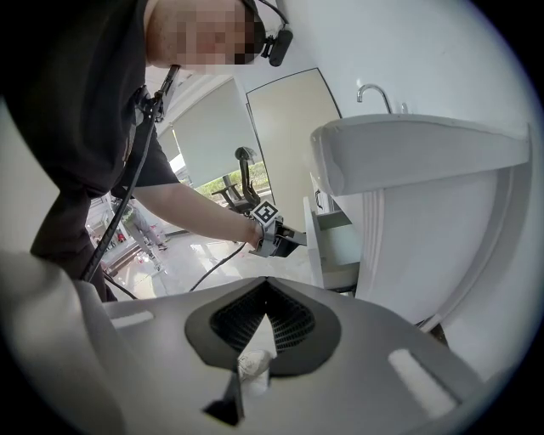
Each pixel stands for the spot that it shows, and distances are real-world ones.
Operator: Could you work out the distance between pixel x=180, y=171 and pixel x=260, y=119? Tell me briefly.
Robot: Best guess: 2.45 m.
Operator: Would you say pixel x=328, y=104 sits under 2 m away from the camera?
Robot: Yes.
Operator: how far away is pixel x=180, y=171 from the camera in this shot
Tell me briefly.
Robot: Depth: 2.66 m.
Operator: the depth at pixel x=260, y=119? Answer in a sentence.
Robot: Its depth is about 1.27 m.
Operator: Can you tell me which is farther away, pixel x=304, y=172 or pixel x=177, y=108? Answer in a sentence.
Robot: Pixel x=177, y=108 is the more distant one.
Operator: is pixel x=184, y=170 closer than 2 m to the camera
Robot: No.
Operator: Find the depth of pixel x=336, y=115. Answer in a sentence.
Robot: It's roughly 1.02 m from the lens.
